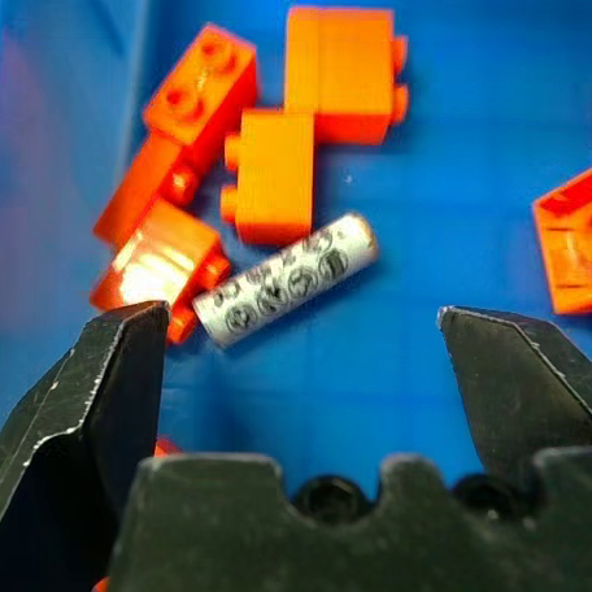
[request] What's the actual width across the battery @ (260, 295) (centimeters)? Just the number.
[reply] 1.3
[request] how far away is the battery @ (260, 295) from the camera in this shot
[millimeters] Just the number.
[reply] 120
